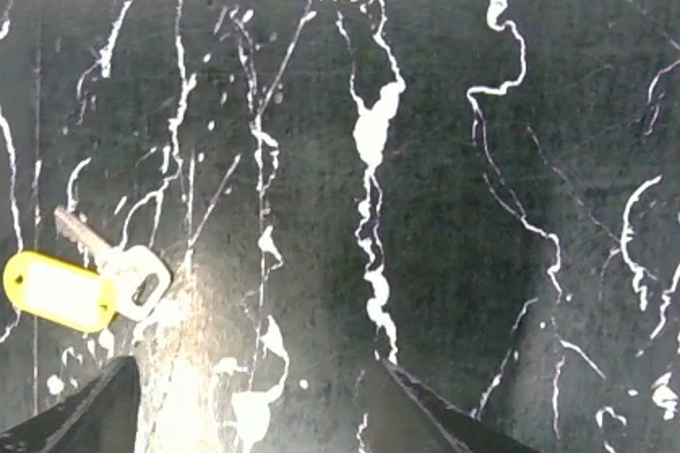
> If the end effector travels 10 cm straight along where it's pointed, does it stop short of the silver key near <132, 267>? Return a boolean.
false
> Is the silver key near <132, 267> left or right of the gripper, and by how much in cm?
4.5 cm left
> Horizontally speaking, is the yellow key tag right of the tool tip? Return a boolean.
false
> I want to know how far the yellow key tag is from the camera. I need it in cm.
24.0 cm
